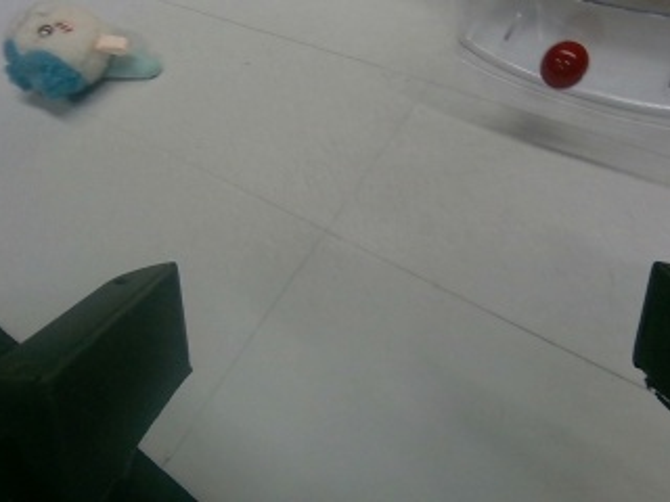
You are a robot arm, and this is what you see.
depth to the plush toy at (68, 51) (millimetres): 239
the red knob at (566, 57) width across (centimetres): 1.5
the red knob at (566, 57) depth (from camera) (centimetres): 16.8
